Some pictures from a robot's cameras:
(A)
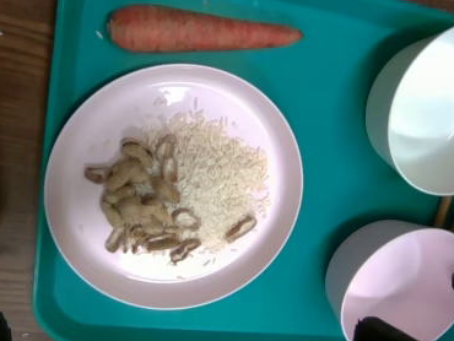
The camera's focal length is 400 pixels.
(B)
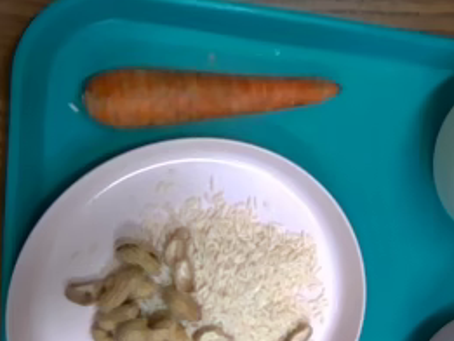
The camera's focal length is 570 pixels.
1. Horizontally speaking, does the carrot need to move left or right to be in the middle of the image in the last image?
right
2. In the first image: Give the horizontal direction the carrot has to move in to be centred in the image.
right
